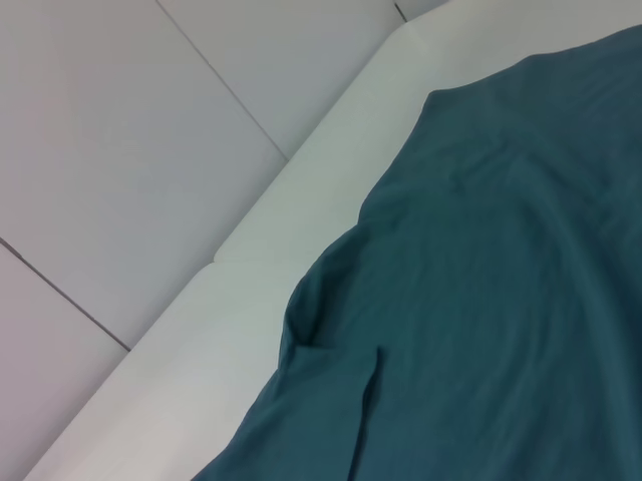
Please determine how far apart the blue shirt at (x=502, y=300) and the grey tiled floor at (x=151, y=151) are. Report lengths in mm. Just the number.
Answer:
592
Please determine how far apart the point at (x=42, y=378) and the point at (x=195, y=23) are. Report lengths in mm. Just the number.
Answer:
529
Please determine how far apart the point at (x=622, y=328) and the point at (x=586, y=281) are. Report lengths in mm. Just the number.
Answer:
45
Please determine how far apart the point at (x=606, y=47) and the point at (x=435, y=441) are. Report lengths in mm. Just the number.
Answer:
411
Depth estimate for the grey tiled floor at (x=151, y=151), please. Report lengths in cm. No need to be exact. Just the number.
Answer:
85
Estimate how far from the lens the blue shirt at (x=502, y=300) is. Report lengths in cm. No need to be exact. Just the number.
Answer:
41
